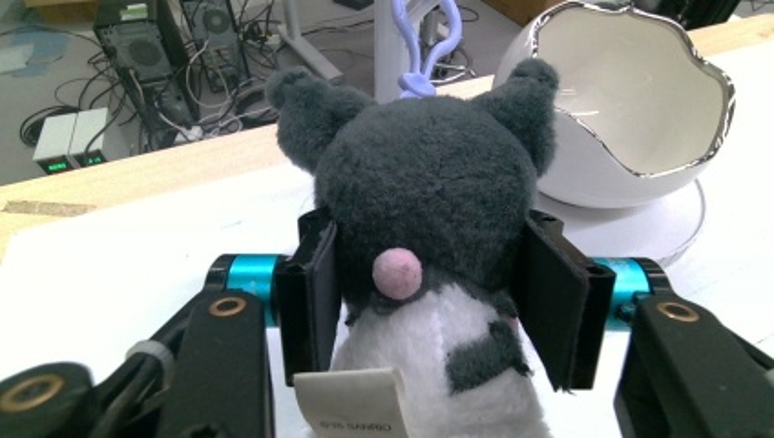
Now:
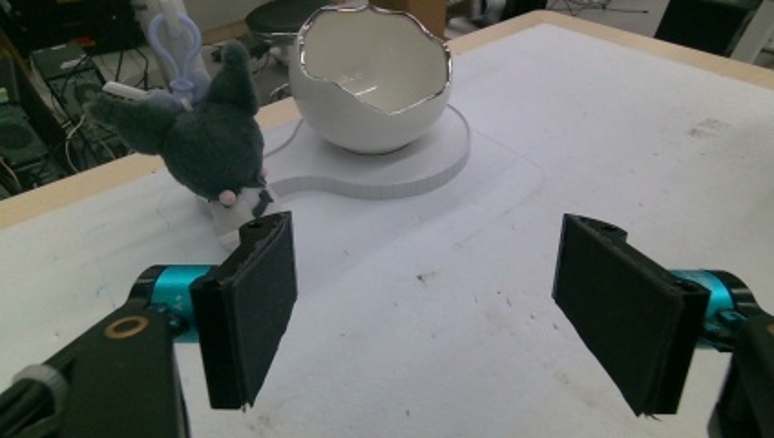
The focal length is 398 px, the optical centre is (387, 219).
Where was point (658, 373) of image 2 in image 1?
on the gripper
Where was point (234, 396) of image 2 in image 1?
on the gripper
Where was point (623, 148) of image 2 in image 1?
out of view
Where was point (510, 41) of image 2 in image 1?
[743, 58]
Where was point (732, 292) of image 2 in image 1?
on the gripper
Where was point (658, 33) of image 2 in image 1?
out of view
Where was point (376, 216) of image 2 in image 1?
hidden
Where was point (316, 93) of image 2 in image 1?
hidden
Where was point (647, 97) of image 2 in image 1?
out of view
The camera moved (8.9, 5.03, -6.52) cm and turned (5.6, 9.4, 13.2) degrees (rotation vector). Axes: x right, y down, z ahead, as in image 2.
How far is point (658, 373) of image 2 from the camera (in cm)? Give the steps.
Same point in image 1: it moves with the camera, so can't triangulate
Estimated depth ~ 6.8 cm
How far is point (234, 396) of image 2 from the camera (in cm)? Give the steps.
Same point in image 1: it moves with the camera, so can't triangulate
Estimated depth ~ 7.1 cm
